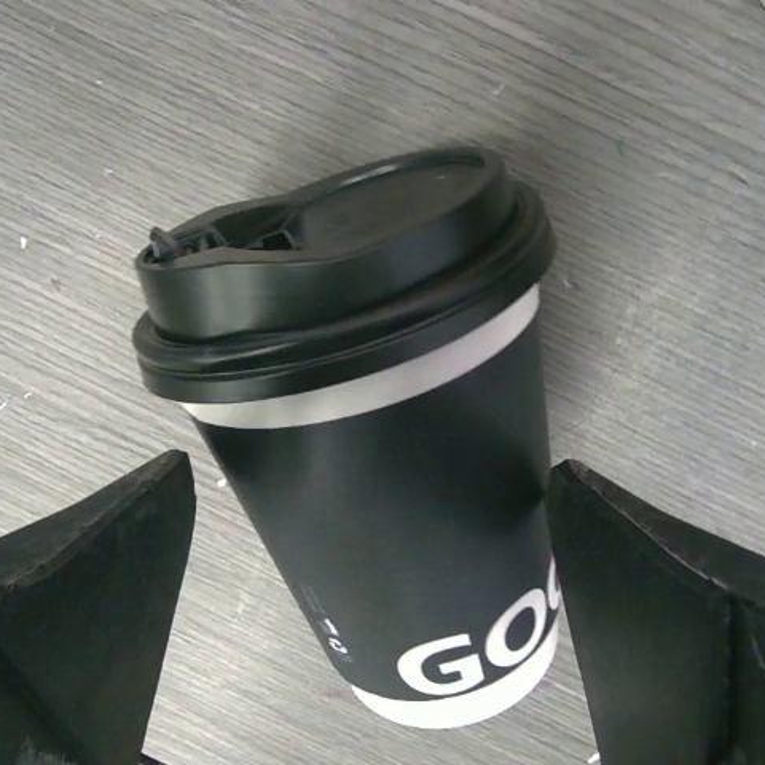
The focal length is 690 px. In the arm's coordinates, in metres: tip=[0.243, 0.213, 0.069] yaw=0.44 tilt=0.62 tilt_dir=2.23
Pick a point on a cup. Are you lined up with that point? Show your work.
Cup: pixel (337, 335)
Spot straight below the gripper: (368, 474)
Error right in the picture ≈ -0.001 m
Error up in the picture ≈ 0.036 m
Picture right, in the arm's axes = (cos(yaw), sin(yaw)) = (cos(0.44), sin(0.44)) = (0.905, 0.426)
Picture up, in the arm's axes = (-sin(yaw), cos(yaw)) = (-0.426, 0.905)
Move = error right × picture right + error up × picture up = -0.001 × (0.905, 0.426) + 0.036 × (-0.426, 0.905) = (-0.016, 0.032) m
New position = tip + move = (0.243, 0.213) + (-0.016, 0.032) = (0.227, 0.245) m
Distance to move = √((-0.016)² + 0.032²) = 0.036 m
Lined up (within 0.02 m)? 0.036 ≥ 0.02, so no
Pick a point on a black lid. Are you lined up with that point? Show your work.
Black lid: pixel (289, 279)
Spot straight below the gripper: (368, 474)
Error right in the picture ≈ -0.009 m
Error up in the picture ≈ 0.045 m
Picture right, in the arm's axes = (cos(yaw), sin(yaw)) = (cos(0.44), sin(0.44)) = (0.905, 0.426)
Picture up, in the arm's axes = (-sin(yaw), cos(yaw)) = (-0.426, 0.905)
Move = error right × picture right + error up × picture up = -0.009 × (0.905, 0.426) + 0.045 × (-0.426, 0.905) = (-0.027, 0.037) m
New position = tip + move = (0.243, 0.213) + (-0.027, 0.037) = (0.216, 0.250) m
Distance to move = √((-0.027)² + 0.037²) = 0.046 m
Lined up (within 0.02 m)? 0.046 ≥ 0.02, so no
